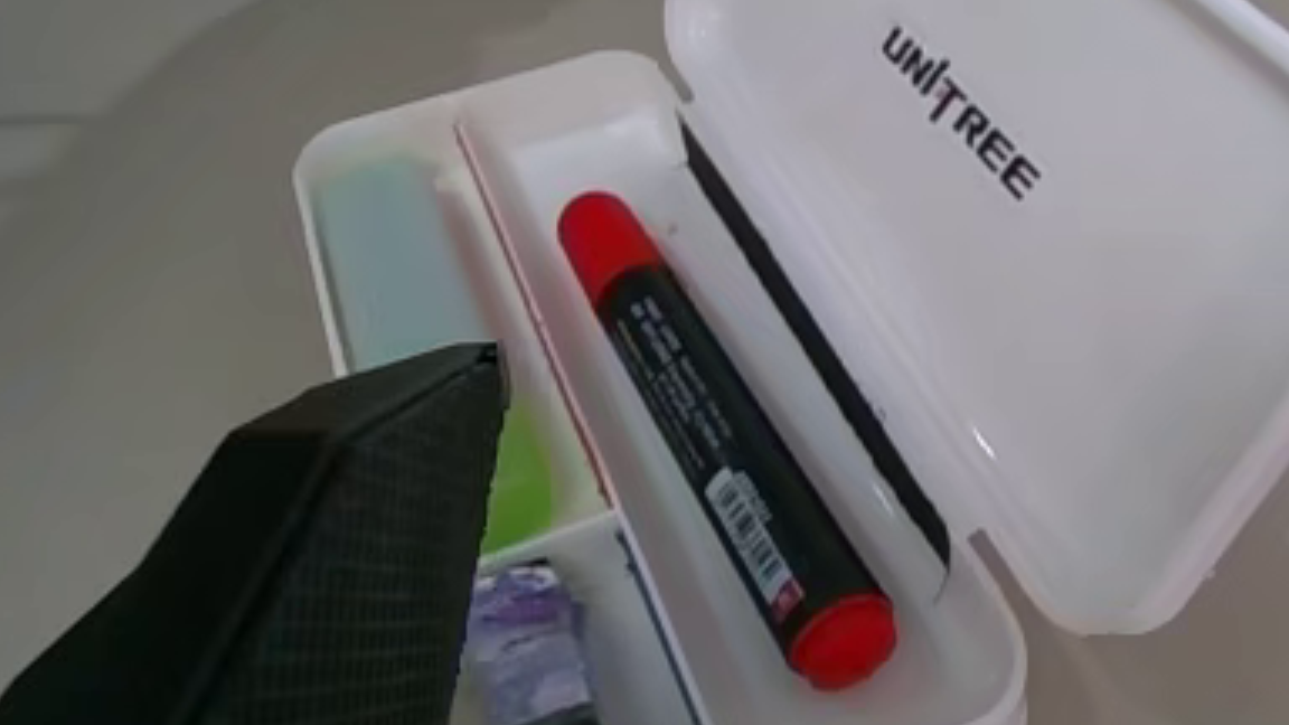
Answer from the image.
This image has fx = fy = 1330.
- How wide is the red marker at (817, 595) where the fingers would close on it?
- 1.7 cm
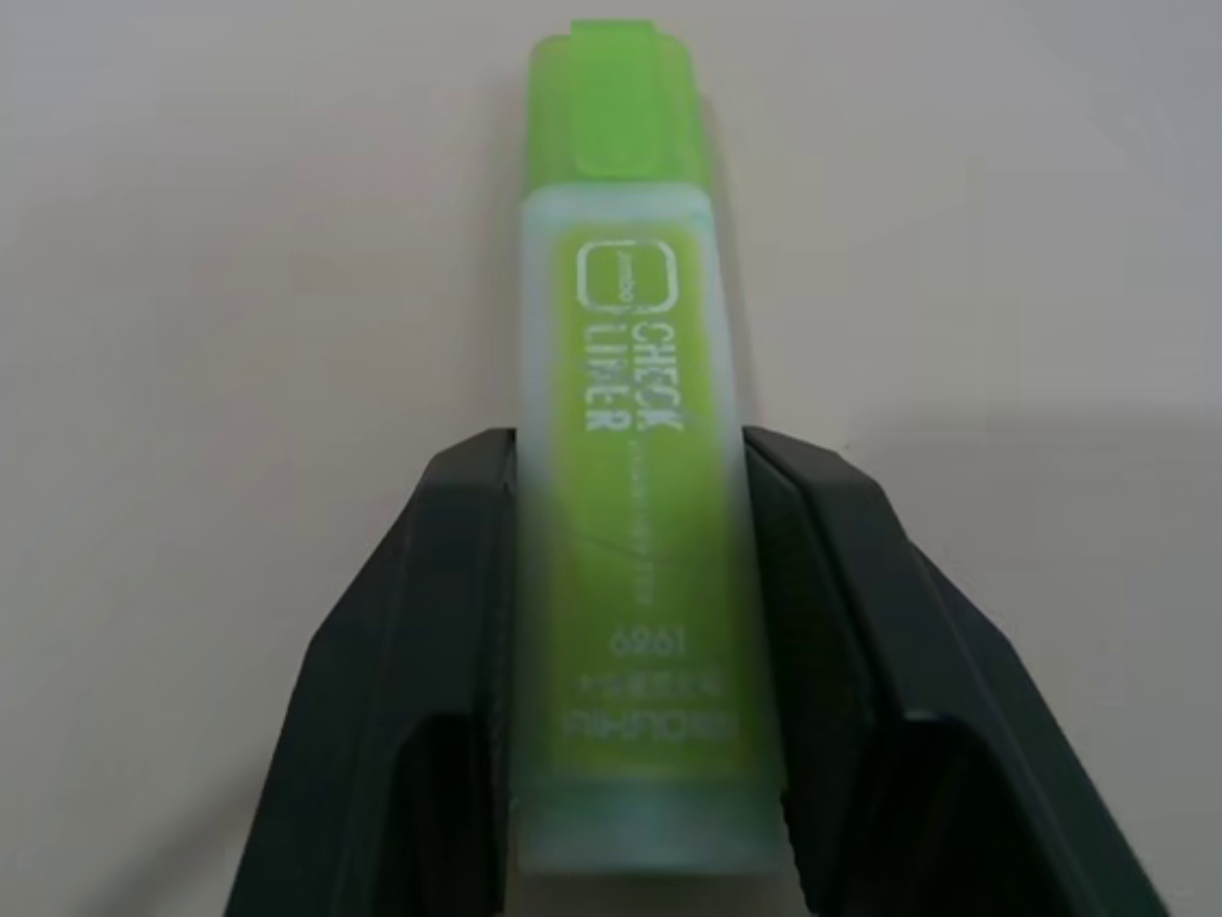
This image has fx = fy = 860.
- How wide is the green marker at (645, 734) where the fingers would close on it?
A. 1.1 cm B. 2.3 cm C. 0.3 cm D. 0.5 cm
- B
